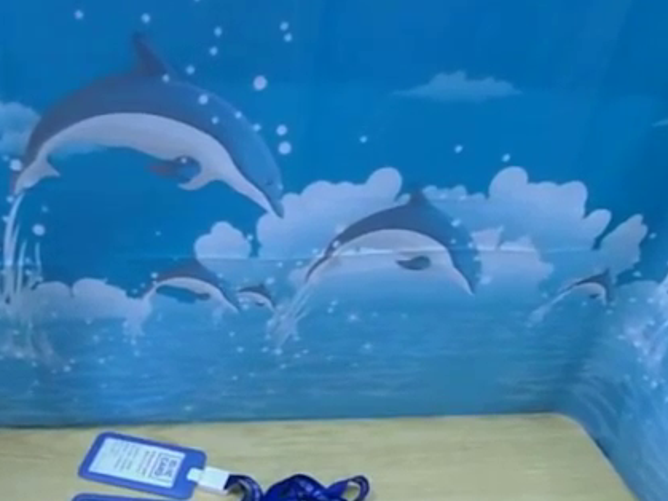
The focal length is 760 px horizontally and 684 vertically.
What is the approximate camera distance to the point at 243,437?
2.453 feet

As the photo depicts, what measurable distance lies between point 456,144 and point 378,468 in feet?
1.141

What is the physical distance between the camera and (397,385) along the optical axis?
770 mm

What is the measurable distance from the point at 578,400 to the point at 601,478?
102 millimetres

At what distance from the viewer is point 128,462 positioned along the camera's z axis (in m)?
0.676

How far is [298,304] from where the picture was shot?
657 mm

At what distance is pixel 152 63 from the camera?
49.9cm

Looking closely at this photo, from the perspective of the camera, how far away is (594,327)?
779 mm

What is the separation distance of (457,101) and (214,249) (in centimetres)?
21.6

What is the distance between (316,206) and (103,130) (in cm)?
17.4

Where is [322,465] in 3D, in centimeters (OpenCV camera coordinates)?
(-1.0, 22.9, 71.7)

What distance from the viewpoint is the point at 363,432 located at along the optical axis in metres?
0.783

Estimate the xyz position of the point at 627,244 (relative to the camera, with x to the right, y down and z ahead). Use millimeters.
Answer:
(253, -3, 713)

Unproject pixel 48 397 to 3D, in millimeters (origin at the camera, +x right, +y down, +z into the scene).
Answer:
(-268, 152, 674)

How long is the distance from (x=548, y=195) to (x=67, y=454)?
0.496 metres

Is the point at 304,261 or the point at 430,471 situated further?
the point at 430,471

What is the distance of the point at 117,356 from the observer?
653 mm

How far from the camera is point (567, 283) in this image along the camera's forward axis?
716 millimetres

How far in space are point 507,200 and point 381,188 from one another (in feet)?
0.356
